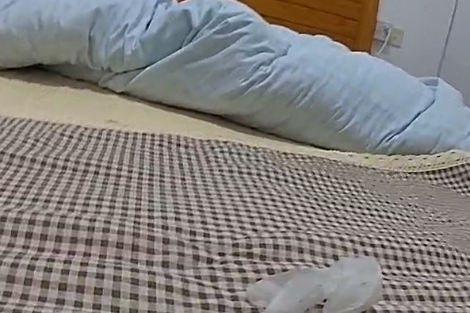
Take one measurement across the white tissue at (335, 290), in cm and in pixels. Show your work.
True size ≈ 9.6 cm
Edge pixels: (259, 307), (381, 281)
Size in the image = √((381 - 259)² + (307 - 281)²) = 125 px
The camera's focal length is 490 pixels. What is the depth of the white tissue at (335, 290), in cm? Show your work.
Distance = focal length × true size / size in the image = 490 × 9.6 / 125 = 37.6 cm
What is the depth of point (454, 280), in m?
0.462
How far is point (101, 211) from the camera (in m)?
0.453
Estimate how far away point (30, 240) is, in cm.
37.2
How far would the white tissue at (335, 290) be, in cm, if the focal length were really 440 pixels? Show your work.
Distance = focal length × true size / size in the image = 440 × 9.6 / 125 = 33.8 cm
